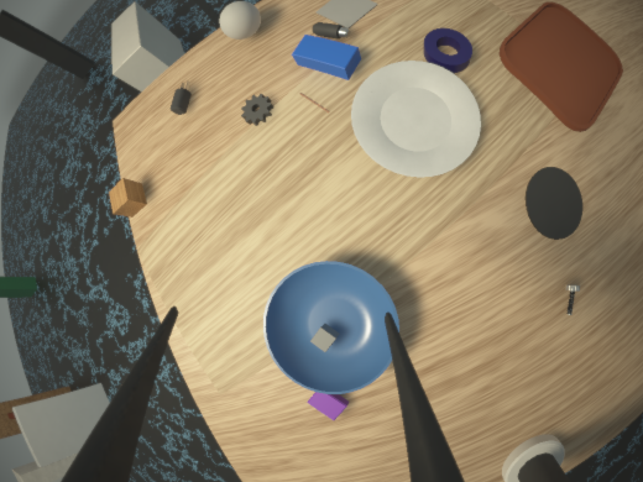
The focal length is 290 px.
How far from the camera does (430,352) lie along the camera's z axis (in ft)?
0.99

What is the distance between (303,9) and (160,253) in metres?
0.45

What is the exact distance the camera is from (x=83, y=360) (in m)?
1.65

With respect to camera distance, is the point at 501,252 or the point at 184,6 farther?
the point at 184,6

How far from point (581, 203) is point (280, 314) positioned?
0.39 meters

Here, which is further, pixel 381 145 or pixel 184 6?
pixel 184 6

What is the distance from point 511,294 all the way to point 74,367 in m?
2.86

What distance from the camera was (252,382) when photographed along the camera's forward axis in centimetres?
35.4

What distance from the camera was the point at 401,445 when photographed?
11.82 inches

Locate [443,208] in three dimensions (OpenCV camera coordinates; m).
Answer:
(0.136, -0.035, 0.307)

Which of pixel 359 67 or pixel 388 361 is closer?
pixel 388 361

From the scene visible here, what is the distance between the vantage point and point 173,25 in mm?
1595

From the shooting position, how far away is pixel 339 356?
0.32 metres

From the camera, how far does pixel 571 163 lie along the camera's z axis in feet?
0.87

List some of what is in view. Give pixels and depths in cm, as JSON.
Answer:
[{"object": "coaster", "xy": [554, 203], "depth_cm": 26.7}, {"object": "block", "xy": [328, 404], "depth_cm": 31.3}, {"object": "cube", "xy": [324, 338], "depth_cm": 30.8}, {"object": "plate", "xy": [416, 119], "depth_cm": 31.5}, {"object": "bowl", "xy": [335, 308], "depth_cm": 32.8}, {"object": "bolt", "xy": [571, 297], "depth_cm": 25.0}]

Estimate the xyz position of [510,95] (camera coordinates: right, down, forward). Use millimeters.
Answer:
(242, -178, 287)

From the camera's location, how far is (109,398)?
1.55 m

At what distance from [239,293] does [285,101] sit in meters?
0.26
